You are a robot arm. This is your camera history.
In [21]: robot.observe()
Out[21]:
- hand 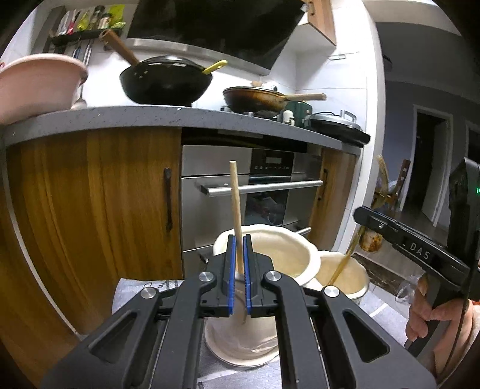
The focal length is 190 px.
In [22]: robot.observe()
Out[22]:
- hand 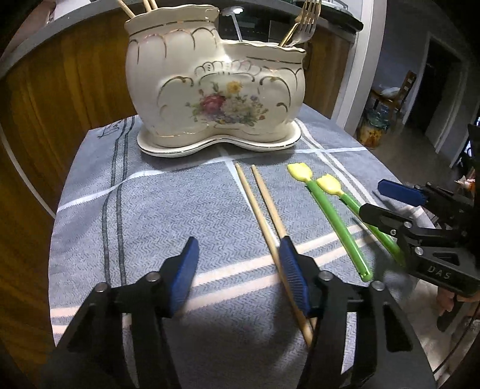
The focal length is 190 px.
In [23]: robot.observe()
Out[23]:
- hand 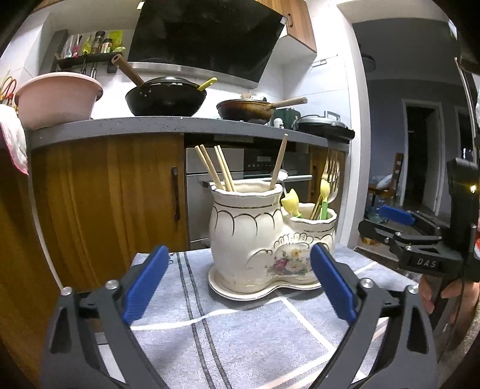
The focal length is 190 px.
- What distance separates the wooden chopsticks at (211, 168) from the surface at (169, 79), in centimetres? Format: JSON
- {"result_cm": 58.6}
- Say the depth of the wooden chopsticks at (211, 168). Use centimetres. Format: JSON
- {"result_cm": 20.2}
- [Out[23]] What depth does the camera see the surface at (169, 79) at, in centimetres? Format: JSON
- {"result_cm": 55.7}
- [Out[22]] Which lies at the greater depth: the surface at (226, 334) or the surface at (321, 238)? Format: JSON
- {"result": "surface at (321, 238)"}
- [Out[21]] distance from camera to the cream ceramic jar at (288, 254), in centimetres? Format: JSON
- {"result_cm": 16.2}
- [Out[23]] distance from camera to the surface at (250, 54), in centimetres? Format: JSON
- {"result_cm": 94.4}
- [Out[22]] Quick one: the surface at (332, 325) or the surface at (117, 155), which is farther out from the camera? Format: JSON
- {"result": "surface at (117, 155)"}
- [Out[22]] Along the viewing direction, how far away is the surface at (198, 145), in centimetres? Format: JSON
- {"result_cm": 16.7}
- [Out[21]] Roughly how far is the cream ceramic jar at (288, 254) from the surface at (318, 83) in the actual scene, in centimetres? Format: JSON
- {"result_cm": 137.4}
